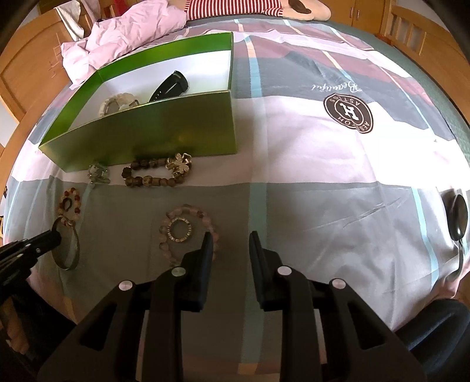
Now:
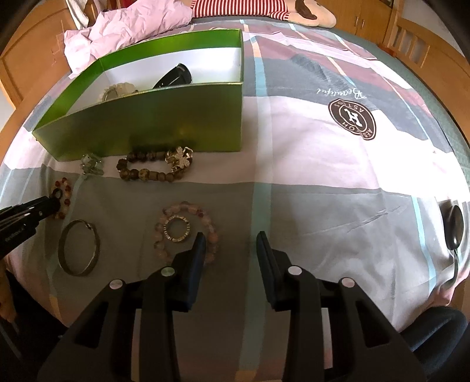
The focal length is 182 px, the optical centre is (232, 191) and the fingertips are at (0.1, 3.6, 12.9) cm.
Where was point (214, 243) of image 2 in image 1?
[214, 242]
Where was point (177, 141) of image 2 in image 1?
[177, 147]
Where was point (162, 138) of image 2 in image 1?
[163, 145]
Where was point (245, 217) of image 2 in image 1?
[243, 216]
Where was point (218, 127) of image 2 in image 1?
[213, 133]
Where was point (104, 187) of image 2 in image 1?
[111, 195]
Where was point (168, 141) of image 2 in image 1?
[169, 148]
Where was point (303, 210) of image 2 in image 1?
[298, 208]
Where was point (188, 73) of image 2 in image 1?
[184, 79]
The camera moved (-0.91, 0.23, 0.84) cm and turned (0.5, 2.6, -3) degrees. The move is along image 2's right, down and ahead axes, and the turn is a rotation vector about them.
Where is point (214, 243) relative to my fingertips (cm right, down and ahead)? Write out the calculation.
In image 1: (214, 242)
Lens distortion: too large to triangulate
Estimated depth ~ 12.9 cm
Right of the camera = (x - centre x) * depth / focal length = (214 - 232) * 12.9 / 182 = -1.3 cm
Down from the camera = (y - centre y) * depth / focal length = (243 - 191) * 12.9 / 182 = 3.7 cm
From the fingertips = (right, down, depth) - fingertips = (-1.3, 3.7, 12.9) - (0.1, 3.6, 12.9) = (-1.4, 0.1, 0.0) cm
Between the fingers? yes
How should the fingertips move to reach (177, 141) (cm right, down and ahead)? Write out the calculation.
In image 1: (177, 147)
Lens distortion: small
Without the rotation = (177, 147) rotated by (-0.5, -2.6, 3) degrees = (170, 145)
Shift in x = 170 - 177 = -7 px, too small to triangulate
Estimated depth ~ 15.3 cm
Right of the camera ~ -4.9 cm
Down from the camera ~ -4.5 cm
From the fingertips = (right, down, depth) - fingertips = (-4.9, -4.5, 15.3) - (0.1, 3.6, 12.9) = (-5.0, -8.1, 2.4) cm
Between the fingers? no
